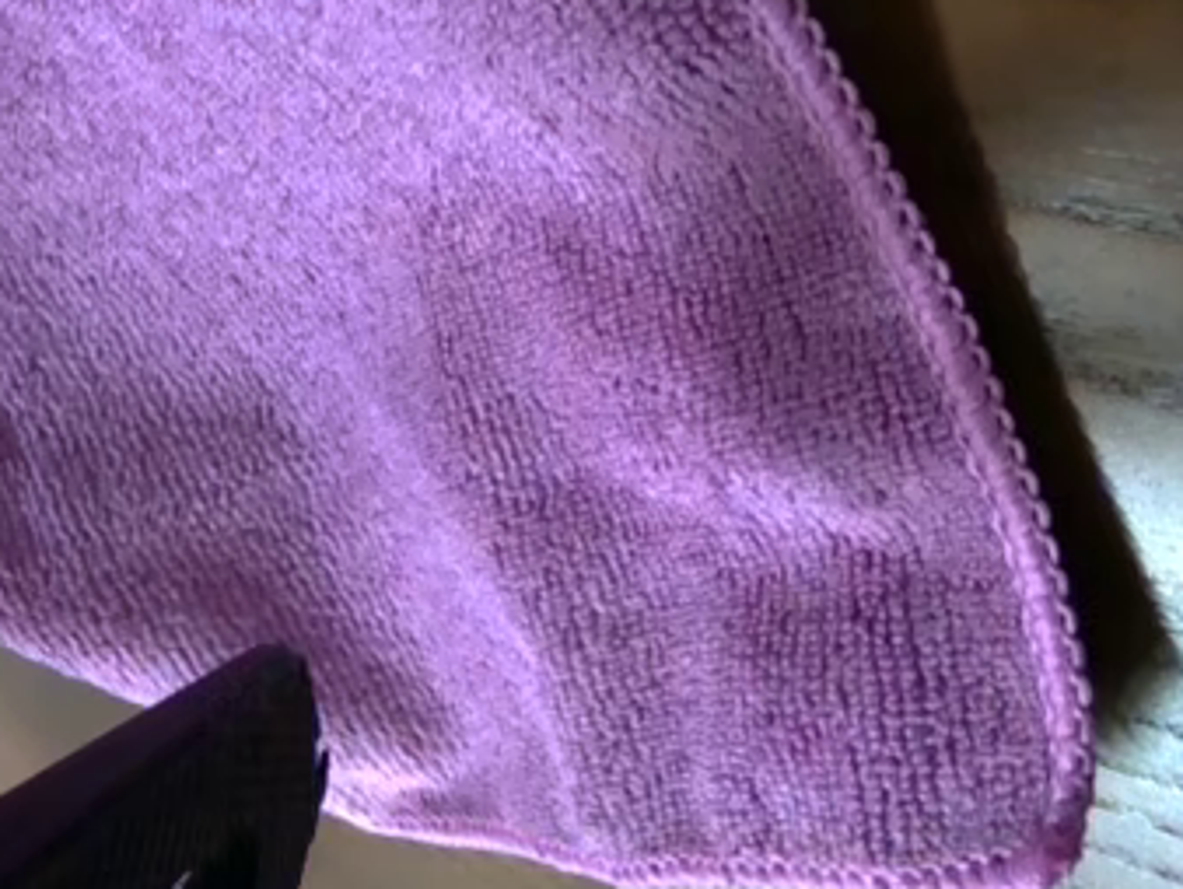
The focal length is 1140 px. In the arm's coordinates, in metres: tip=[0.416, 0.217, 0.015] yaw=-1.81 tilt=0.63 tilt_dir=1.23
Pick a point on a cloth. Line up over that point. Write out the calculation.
Cloth: at (414, 292)
Where the gripper would land: (867, 624)
Gap right in the image ≈ -0.064 m
Gap up in the image ≈ 0.020 m
Image right, in the arm's axes = (cos(yaw), sin(yaw)) = (cos(-1.81), sin(-1.81)) = (-0.237, -0.972)
Image up, in the arm's axes = (-sin(yaw), cos(yaw)) = (0.972, -0.237)
Move = gap right · image right + gap up · image up = -0.064 · (-0.237, -0.972) + 0.020 · (0.972, -0.237) = (0.035, 0.057) m
New position = tip + move = (0.416, 0.217) + (0.035, 0.057) = (0.451, 0.274) m
Distance to move = √(0.035² + 0.057²) = 0.067 m
Lined up already (within 0.02 m)? 0.067 ≥ 0.02, so no
